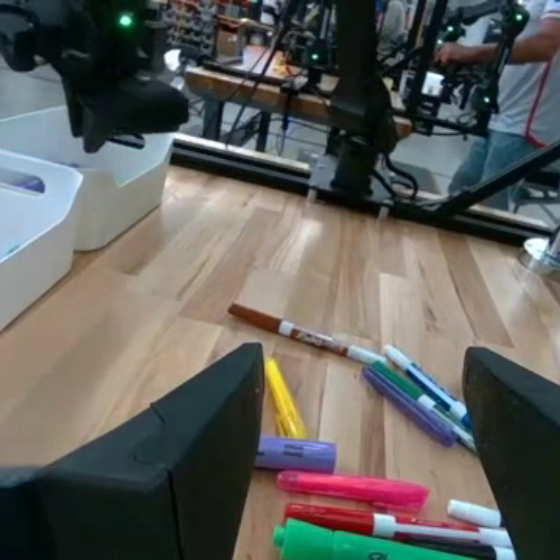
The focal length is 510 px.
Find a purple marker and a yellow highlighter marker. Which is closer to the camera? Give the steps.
Purple marker: at (406, 403), depth ≈ 36.3 cm
Yellow highlighter marker: at (291, 428), depth ≈ 31.6 cm
Comparison: 31.6 < 36.3
Closer: yellow highlighter marker
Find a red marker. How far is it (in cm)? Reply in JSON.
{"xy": [381, 526], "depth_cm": 26.4}
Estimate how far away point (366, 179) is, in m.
0.74
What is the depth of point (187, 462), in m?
0.06
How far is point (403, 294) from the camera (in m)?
0.53
